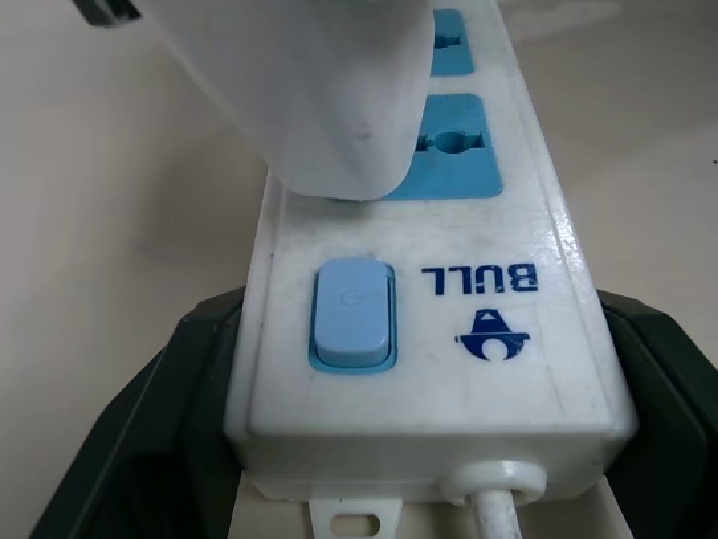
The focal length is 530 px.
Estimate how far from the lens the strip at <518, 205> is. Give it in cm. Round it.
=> around 9 centimetres
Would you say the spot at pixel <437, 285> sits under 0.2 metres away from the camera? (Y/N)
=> Y
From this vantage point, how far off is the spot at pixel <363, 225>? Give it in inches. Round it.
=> around 4 inches
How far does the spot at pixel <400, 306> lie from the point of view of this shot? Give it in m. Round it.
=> around 0.08 metres
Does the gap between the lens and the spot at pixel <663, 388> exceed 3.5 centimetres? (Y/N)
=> Y
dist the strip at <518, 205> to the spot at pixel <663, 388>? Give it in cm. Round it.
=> around 4 centimetres
